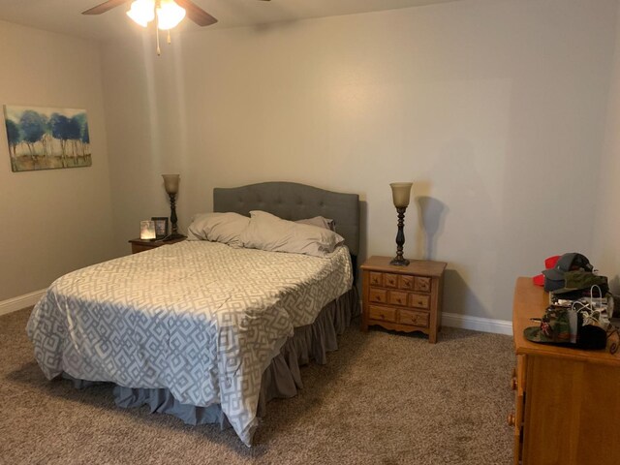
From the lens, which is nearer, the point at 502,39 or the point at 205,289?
the point at 205,289

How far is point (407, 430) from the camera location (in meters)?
2.40

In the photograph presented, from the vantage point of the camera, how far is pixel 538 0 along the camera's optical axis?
3.16 metres

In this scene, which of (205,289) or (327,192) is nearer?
(205,289)

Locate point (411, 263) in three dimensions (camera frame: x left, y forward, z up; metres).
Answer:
(-0.78, 3.60, -0.24)

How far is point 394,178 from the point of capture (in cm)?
377

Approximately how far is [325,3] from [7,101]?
9.09ft

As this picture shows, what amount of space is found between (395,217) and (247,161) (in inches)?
57.6

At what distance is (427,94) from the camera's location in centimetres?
356

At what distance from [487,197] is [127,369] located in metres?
2.70

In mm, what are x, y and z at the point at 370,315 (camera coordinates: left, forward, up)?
(-466, 3613, -638)

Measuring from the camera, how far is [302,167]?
4094 millimetres

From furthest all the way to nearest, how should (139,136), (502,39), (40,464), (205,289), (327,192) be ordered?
(139,136)
(327,192)
(502,39)
(205,289)
(40,464)

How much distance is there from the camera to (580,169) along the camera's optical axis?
321cm

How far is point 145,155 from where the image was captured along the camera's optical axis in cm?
471

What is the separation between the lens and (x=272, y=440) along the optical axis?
234 centimetres

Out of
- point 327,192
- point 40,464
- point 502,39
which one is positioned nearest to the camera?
point 40,464

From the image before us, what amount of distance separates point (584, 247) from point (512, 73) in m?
1.32

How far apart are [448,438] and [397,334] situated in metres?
1.28

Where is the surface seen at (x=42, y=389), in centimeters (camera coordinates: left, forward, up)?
(161, 282, -95)

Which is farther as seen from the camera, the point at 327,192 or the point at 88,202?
the point at 88,202

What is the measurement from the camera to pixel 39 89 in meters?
4.19

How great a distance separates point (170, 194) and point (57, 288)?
1813mm
